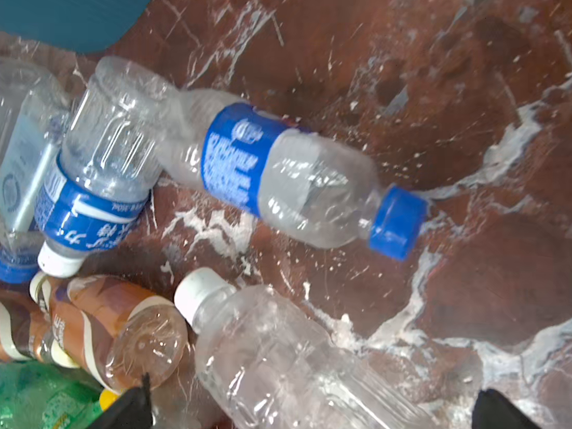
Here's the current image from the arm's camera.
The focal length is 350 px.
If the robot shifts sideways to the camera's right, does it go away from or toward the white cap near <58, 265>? Away from
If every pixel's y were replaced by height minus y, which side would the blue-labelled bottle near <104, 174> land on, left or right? Left
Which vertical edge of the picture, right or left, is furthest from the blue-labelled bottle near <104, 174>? Right
